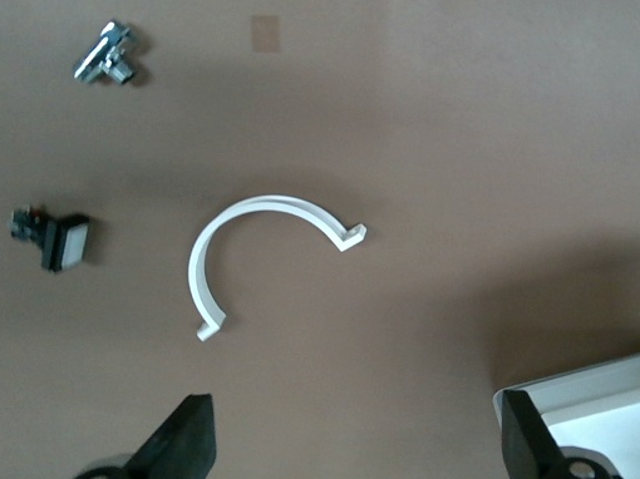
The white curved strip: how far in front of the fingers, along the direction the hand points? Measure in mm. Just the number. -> 292
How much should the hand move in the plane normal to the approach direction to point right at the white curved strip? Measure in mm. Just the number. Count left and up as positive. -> [34, 18]
